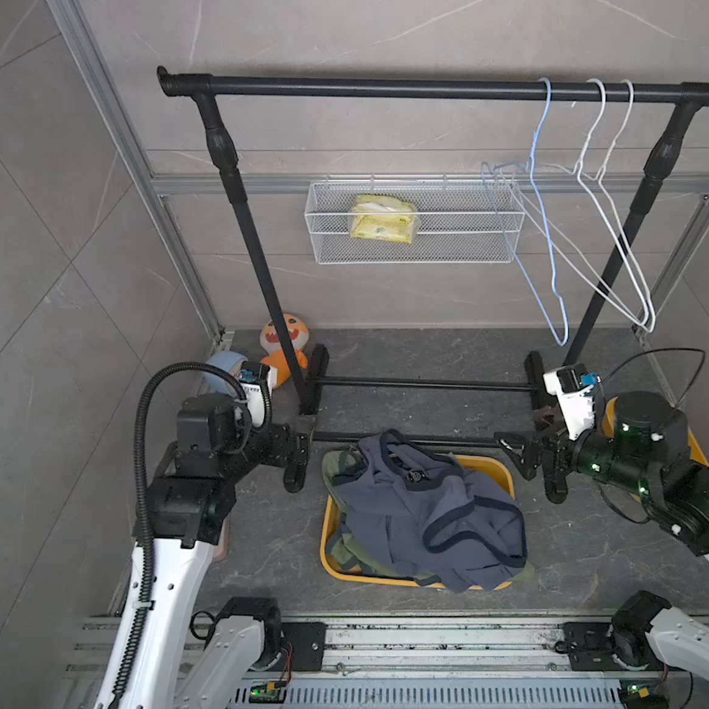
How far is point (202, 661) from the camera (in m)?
0.554
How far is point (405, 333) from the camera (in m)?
1.219
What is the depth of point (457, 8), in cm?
71.4
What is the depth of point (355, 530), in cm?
78.5
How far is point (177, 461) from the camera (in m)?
0.502
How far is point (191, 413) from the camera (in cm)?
48.9
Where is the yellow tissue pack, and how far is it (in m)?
(375, 216), 0.879 m
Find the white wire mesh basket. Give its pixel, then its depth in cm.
(362, 222), 88.3 cm
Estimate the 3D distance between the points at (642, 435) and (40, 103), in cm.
95.7
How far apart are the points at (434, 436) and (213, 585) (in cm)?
52.5
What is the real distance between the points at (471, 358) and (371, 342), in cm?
28.0
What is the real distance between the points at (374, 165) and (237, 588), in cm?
86.6
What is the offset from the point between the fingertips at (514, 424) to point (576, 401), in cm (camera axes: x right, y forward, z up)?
5.5, -9.9, 4.2
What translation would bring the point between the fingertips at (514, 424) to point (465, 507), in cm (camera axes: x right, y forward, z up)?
-6.8, 3.4, -13.5
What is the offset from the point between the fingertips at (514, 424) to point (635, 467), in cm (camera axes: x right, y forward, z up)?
10.5, -14.8, -3.1
